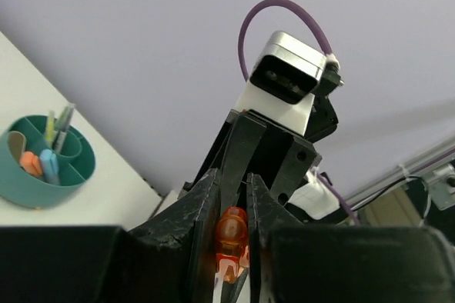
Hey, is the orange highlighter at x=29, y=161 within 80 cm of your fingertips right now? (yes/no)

yes

